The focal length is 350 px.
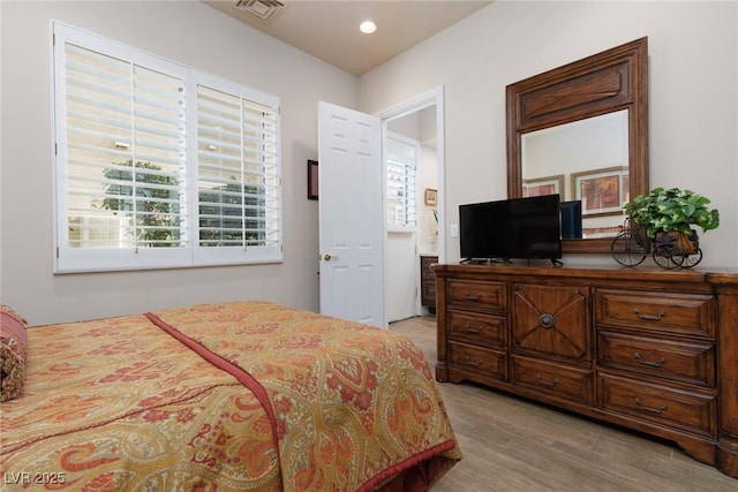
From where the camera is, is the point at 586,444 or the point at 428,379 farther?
the point at 586,444

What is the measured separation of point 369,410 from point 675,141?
7.85 ft

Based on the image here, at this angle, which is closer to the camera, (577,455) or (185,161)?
(577,455)

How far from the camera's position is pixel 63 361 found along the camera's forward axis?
1135 millimetres

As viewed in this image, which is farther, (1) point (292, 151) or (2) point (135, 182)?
(1) point (292, 151)

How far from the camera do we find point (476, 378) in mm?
2527

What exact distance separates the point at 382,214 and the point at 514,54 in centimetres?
195

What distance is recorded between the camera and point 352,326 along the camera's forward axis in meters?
1.51

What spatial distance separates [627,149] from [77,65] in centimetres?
371

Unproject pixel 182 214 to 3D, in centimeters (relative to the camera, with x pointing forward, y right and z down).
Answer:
(279, -151, -25)

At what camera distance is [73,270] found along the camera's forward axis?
2.30 meters

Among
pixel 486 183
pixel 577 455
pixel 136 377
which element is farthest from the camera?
pixel 486 183

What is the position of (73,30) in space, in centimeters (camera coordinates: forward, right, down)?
(233, -200, -146)

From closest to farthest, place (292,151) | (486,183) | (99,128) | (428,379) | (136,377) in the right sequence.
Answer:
(136,377), (428,379), (99,128), (486,183), (292,151)

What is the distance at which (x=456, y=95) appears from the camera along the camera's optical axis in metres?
3.20

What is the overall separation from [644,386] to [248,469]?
6.60 ft

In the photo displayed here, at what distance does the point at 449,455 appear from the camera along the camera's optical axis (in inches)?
53.1

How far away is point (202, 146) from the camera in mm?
2922

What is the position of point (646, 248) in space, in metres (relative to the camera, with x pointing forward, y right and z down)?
(2.05, 1.65, 0.01)

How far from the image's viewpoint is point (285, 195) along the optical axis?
137 inches

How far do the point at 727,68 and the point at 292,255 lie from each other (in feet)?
11.1

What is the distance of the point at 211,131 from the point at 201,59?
24.5 inches

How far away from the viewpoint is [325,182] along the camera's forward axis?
3.39 m
